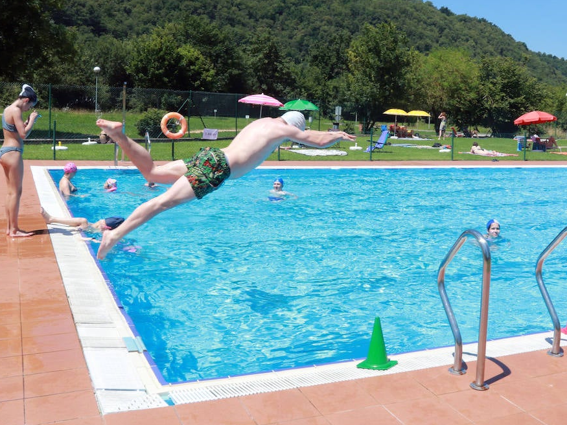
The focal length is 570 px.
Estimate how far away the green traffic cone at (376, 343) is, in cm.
401.6
